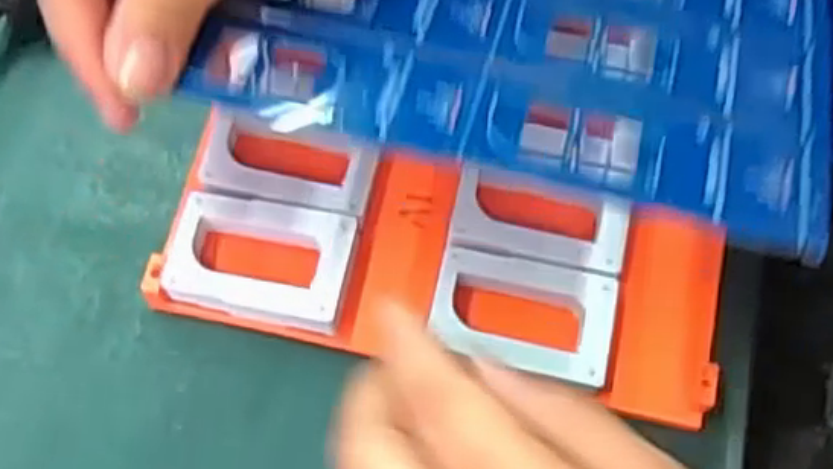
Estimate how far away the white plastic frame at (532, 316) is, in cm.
31.6
